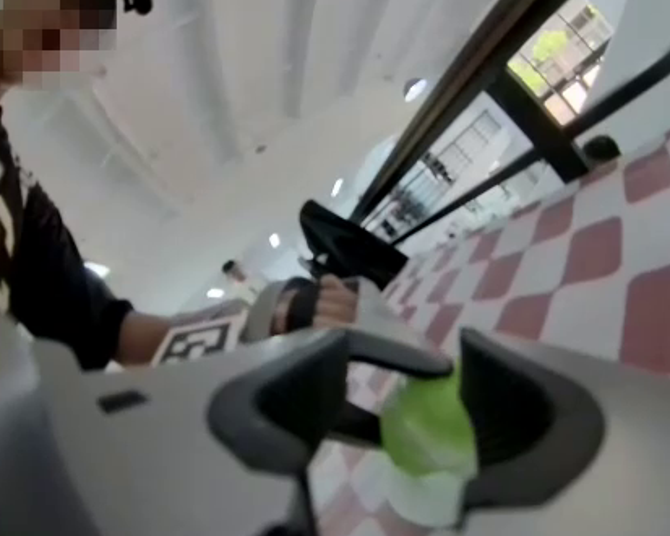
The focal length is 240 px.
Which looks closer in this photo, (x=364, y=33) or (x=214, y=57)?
(x=214, y=57)

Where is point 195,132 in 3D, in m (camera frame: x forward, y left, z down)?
(3.116, 2.131, -1.827)

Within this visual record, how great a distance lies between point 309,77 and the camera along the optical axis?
3544 mm

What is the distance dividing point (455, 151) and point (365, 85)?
9.160ft

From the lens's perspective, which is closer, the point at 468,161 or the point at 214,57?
the point at 214,57

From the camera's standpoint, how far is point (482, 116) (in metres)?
4.851

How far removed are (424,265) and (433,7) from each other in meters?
5.855

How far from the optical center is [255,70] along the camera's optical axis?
286.6 cm

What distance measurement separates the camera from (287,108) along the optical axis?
13.548ft

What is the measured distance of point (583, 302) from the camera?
0.143 meters

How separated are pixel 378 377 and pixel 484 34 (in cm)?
56.6

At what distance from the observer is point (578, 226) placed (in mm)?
189

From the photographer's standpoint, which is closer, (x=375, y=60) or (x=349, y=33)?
(x=349, y=33)

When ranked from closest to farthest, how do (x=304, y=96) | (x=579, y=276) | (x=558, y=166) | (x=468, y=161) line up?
(x=579, y=276) < (x=558, y=166) < (x=304, y=96) < (x=468, y=161)

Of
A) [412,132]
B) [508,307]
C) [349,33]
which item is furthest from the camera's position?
[349,33]

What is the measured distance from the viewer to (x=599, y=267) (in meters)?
0.141

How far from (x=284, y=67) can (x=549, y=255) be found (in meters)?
4.495

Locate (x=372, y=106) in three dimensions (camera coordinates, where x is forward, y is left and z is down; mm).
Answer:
(4845, -733, -3735)

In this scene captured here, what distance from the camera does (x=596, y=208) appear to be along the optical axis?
17.2cm

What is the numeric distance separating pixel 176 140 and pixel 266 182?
186.4cm

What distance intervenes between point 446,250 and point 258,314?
46.8 centimetres

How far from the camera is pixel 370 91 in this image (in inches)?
189.56

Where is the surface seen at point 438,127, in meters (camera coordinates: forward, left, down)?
(0.434, -0.217, -0.301)
